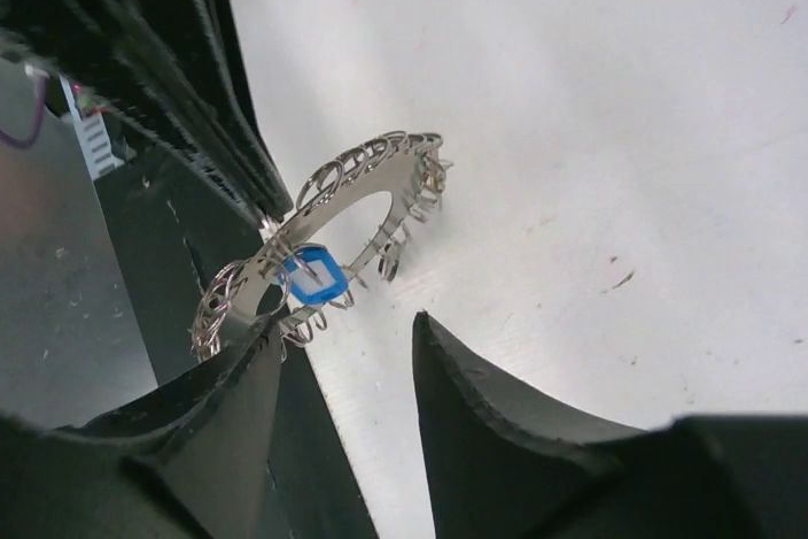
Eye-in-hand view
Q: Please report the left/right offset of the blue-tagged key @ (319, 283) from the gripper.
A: Left: 0.4 inches
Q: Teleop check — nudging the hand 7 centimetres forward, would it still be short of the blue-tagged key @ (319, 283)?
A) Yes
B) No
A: B
